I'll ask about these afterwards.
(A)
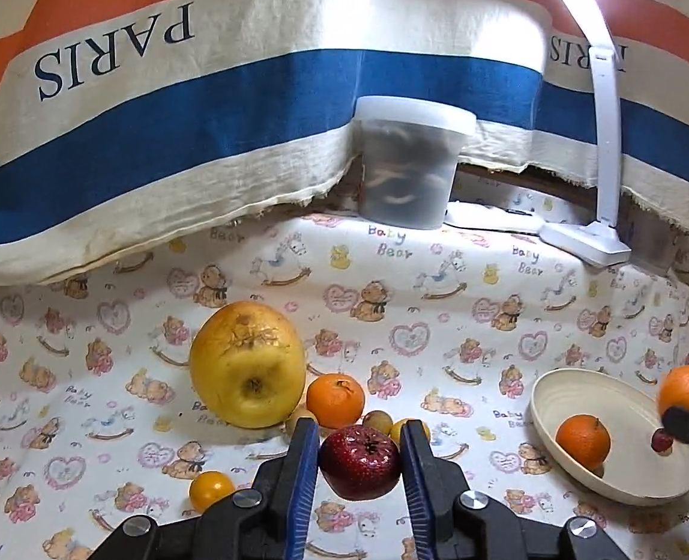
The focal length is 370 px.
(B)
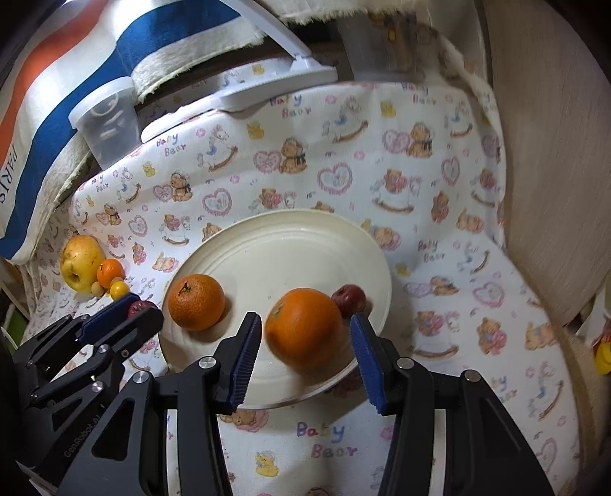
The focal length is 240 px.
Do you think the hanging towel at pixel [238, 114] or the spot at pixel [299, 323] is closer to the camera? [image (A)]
The hanging towel at pixel [238, 114].
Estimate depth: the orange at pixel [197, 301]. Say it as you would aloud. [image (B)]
Six inches.
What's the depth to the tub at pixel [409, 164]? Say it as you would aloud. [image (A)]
Eleven inches.
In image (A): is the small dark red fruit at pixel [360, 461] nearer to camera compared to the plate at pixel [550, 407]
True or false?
True.
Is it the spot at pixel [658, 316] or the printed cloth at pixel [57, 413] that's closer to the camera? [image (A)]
The printed cloth at pixel [57, 413].
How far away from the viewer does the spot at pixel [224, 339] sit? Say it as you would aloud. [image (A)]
Nine inches.
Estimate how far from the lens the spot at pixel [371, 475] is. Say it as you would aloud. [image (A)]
Four inches.
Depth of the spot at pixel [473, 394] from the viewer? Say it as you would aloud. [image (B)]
Two inches.
